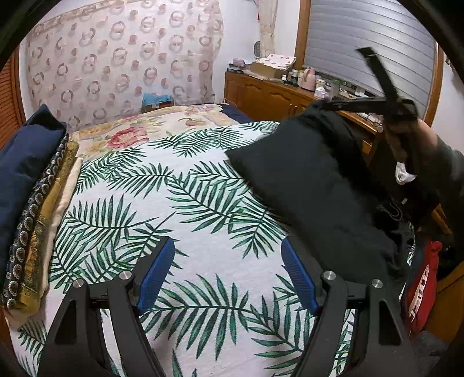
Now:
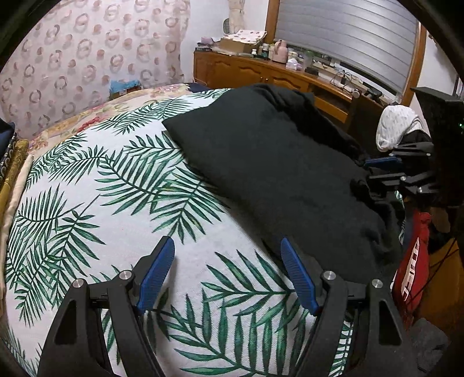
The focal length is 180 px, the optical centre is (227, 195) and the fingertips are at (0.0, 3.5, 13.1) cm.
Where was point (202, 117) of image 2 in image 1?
[264, 154]
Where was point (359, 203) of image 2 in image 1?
[380, 234]
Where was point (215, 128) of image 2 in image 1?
[276, 166]
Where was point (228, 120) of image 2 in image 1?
[286, 160]
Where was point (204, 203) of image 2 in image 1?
[270, 228]
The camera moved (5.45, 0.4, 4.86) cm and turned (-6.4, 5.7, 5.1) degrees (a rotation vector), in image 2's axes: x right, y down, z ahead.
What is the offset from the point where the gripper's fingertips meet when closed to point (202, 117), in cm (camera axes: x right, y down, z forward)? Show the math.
Match in image 1: (264, 154)
Lens distortion: too large to triangulate
Depth by eye: about 21.9 cm
Right of the camera: about -3.3 cm
Down from the camera: about -10.3 cm
Offset = (right, down, depth) - fingertips = (-3.3, -10.3, 21.9) - (0.0, 3.5, 13.1) = (-3.3, -13.8, 8.8) cm
If I closed now, would that point be between the fingertips? no
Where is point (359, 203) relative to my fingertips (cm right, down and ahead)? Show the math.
Match in image 1: (380, 234)
Lens distortion: too large to triangulate
Depth by eye: about 17.7 cm
Right of the camera: about 16.4 cm
Down from the camera: about 1.0 cm
Offset = (right, down, depth) - fingertips = (16.4, 1.0, 17.7) - (0.0, 3.5, 13.1) = (16.4, -2.5, 4.6) cm
If I closed now, would that point be between the fingertips? no
